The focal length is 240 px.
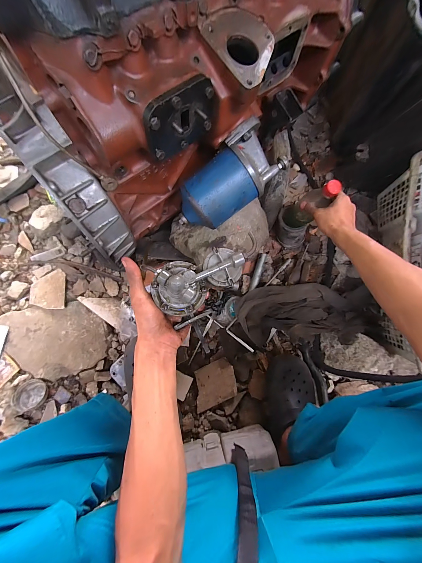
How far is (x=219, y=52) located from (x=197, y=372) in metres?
0.644

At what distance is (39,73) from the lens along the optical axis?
0.954 feet

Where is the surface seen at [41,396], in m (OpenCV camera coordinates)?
(-0.452, 0.306, 0.633)

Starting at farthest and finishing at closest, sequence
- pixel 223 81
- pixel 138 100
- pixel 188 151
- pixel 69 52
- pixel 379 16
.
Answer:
1. pixel 379 16
2. pixel 188 151
3. pixel 223 81
4. pixel 138 100
5. pixel 69 52

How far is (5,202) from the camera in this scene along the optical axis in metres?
0.738

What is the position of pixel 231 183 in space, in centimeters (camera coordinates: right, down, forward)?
(3.7, -17.4, 42.1)

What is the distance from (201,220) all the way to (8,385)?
0.685 meters

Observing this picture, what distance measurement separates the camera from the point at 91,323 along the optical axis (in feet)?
2.236

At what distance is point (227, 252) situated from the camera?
34.4 centimetres

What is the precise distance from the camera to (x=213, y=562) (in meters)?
0.287

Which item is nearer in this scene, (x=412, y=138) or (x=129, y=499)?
(x=129, y=499)

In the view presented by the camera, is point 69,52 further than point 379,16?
No

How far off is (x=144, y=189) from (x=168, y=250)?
0.645 feet

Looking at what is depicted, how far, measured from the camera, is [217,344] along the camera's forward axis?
0.670 metres

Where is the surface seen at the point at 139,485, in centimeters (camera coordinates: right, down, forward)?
(-8.3, 23.7, 27.6)

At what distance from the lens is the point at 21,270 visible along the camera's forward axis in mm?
732

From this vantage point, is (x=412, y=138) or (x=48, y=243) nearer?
(x=412, y=138)

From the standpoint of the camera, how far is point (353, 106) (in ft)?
2.129

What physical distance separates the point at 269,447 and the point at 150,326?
39.4 cm

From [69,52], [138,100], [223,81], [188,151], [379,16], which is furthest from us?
[379,16]

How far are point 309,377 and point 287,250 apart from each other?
0.363m

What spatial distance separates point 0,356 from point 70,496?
54.3cm

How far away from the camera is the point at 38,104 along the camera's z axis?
31.0 centimetres
